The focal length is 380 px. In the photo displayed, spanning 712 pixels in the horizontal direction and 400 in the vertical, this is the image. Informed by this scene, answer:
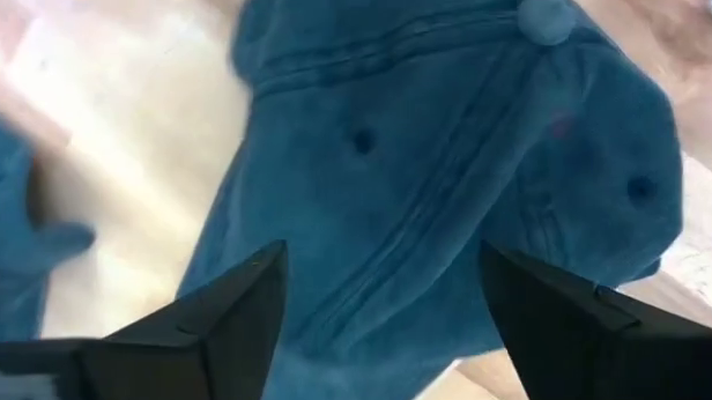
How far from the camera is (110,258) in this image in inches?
8.45

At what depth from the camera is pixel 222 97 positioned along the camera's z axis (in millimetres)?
189

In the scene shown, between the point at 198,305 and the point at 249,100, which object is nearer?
the point at 198,305

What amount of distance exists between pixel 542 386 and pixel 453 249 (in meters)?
0.07

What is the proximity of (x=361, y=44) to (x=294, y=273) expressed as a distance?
10.2 centimetres

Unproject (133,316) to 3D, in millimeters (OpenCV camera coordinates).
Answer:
(-130, 68, 219)

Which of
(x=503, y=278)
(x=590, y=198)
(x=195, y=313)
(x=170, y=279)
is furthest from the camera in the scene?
(x=170, y=279)

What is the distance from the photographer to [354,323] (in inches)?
6.57

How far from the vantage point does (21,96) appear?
205 mm

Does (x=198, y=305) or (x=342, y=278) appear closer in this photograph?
(x=198, y=305)

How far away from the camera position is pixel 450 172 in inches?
5.45

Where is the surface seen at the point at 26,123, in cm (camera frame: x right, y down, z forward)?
(-18.4, -4.3, 20.8)

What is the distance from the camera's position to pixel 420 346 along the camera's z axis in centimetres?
16.9

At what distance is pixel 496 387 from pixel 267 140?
184 millimetres

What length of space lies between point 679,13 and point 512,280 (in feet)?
0.50

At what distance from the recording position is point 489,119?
0.424 ft

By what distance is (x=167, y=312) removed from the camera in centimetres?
6.5

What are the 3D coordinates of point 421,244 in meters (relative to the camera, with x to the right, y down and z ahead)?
(0.026, 0.017, 0.149)

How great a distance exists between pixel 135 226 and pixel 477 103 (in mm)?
189

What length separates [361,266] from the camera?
0.531ft

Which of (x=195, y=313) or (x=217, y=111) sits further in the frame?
(x=217, y=111)

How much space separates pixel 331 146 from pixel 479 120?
0.203ft

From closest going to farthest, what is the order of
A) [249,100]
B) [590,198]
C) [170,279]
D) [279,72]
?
[590,198]
[279,72]
[249,100]
[170,279]
